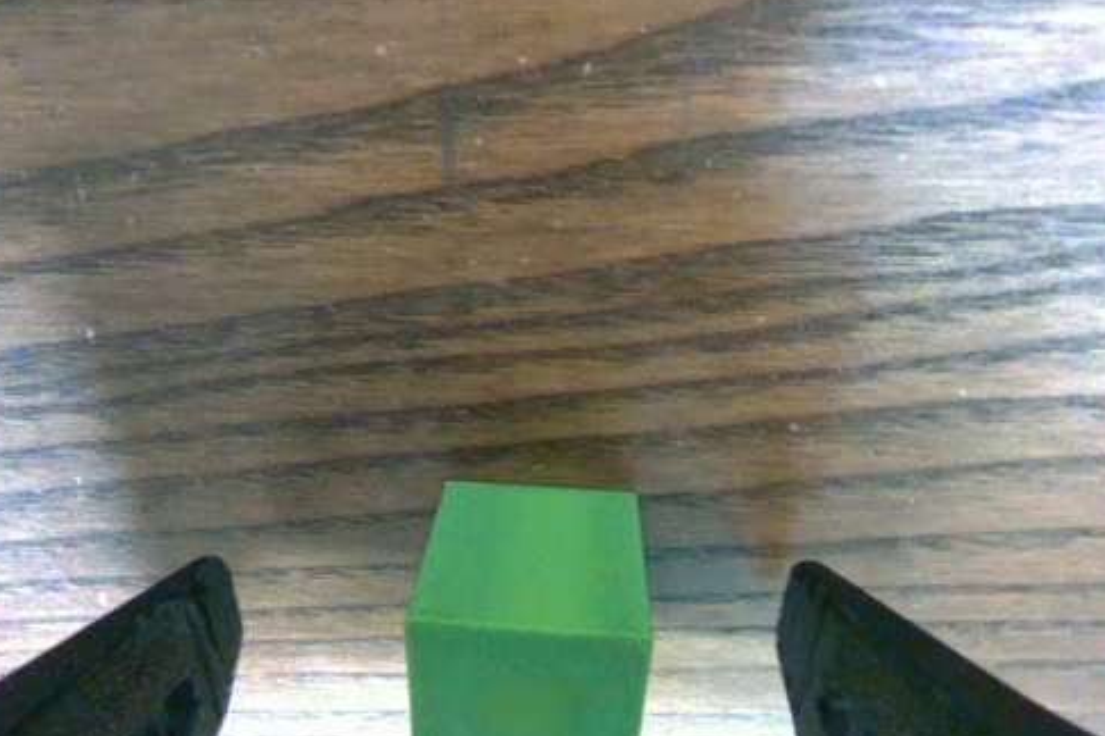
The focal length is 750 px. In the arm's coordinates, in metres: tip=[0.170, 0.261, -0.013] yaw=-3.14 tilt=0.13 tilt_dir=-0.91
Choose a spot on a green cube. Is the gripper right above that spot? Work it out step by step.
Green cube: at (530, 598)
Going straight down, the gripper lands at: (513, 595)
Error right in the picture ≈ 0.003 m
Error up in the picture ≈ 0.013 m
Picture right, in the arm's axes = (cos(yaw), sin(yaw)) = (cos(-3.14), sin(-3.14)) = (-1.000, -0.002)
Picture up, in the arm's axes = (-sin(yaw), cos(yaw)) = (0.002, -1.000)
Move = error right × picture right + error up × picture up = 0.003 × (-1.000, -0.002) + 0.013 × (0.002, -1.000) = (-0.003, -0.013) m
New position = tip + move = (0.170, 0.261) + (-0.003, -0.013) = (0.167, 0.248) m
Distance to move = √((-0.003)² + (-0.013)²) = 0.013 m
Lined up (within 0.02 m)? 0.013 < 0.02, so yes
